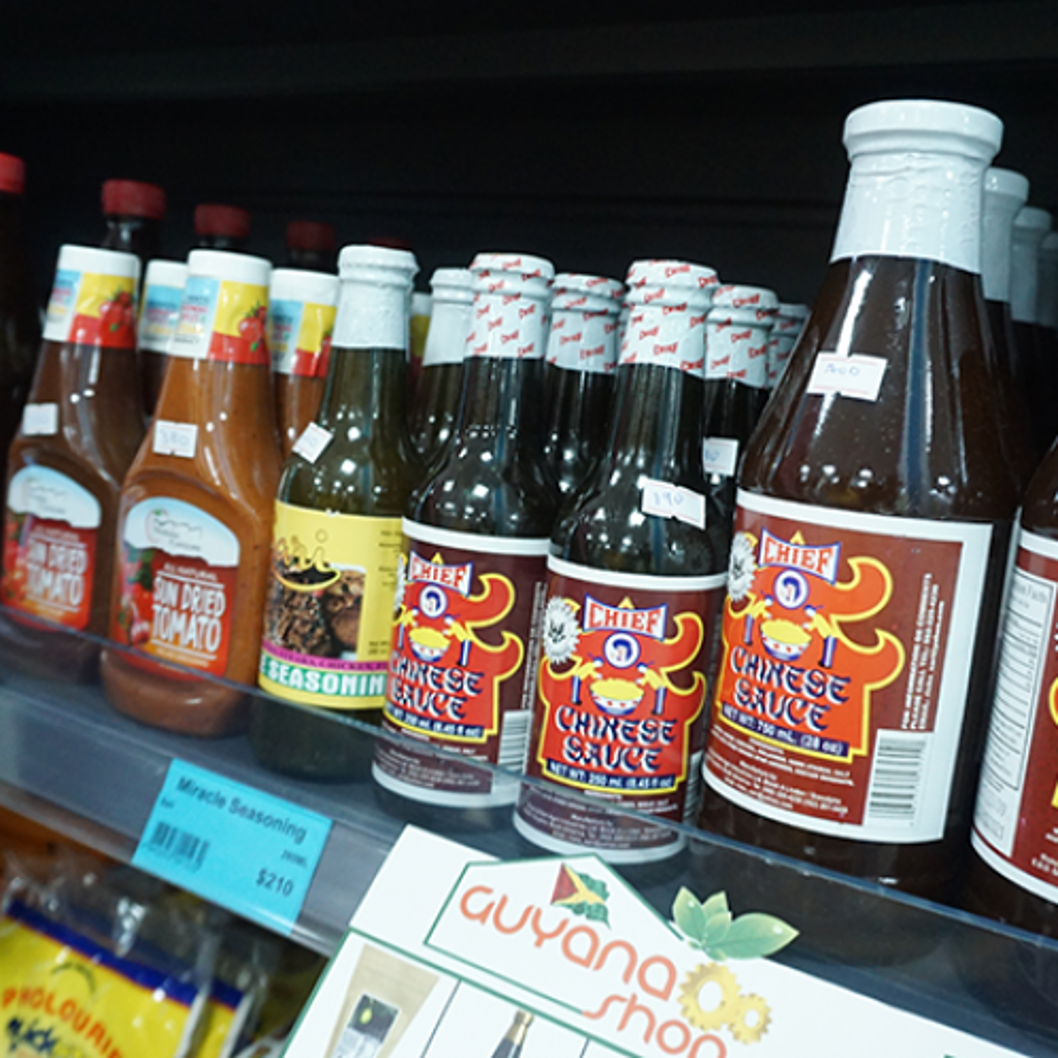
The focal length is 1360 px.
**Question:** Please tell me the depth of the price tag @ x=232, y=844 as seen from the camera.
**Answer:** 45 cm or so.

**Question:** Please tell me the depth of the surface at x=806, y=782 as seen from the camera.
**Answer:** 41 cm or so.

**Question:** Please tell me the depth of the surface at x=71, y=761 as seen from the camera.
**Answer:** 51 cm or so.

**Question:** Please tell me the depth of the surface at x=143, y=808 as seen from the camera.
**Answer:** 48 cm or so.

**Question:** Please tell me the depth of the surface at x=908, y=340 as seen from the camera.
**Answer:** 42 cm or so.

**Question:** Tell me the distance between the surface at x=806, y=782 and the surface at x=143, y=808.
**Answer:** Approximately 23 cm.

